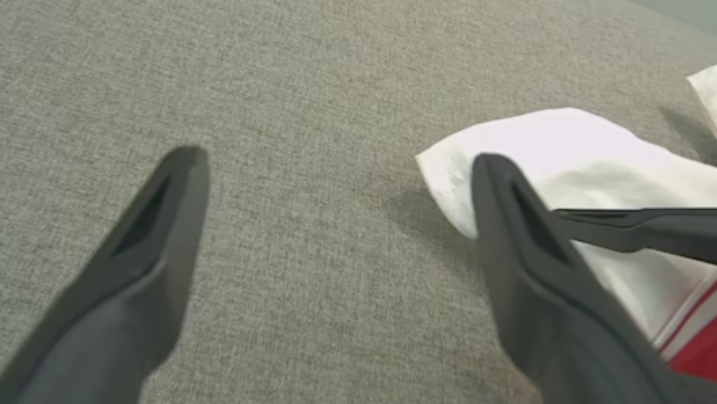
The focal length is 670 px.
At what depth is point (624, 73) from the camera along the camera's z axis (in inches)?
15.07

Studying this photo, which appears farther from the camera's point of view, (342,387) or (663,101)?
(663,101)

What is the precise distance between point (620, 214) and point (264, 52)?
0.155 metres

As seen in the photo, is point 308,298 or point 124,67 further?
point 124,67

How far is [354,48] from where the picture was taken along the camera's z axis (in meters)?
0.304

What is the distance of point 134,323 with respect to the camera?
0.247 ft

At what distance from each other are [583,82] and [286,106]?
17.9cm

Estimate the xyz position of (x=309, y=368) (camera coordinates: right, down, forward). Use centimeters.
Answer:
(-1.5, 5.2, 21.2)

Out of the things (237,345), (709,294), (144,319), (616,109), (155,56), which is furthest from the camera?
(616,109)

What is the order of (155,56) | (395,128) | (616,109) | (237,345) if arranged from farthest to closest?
(616,109), (395,128), (155,56), (237,345)

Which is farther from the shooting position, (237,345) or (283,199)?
(283,199)

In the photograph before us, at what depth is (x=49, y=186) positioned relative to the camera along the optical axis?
21.0 centimetres

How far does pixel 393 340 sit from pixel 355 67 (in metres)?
0.128

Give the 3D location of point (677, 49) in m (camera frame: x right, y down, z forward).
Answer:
(0.212, -0.102, 0.441)

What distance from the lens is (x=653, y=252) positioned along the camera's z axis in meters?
0.229

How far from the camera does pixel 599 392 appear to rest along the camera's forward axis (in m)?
0.070

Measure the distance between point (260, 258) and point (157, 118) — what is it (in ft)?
0.219

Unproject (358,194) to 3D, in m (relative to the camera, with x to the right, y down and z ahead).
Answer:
(0.000, -0.003, 0.254)

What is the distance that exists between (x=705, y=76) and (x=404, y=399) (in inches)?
9.66

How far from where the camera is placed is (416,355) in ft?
0.747

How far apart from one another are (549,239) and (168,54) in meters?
0.210

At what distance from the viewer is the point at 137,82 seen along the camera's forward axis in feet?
0.809

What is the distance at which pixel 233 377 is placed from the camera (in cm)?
20.2
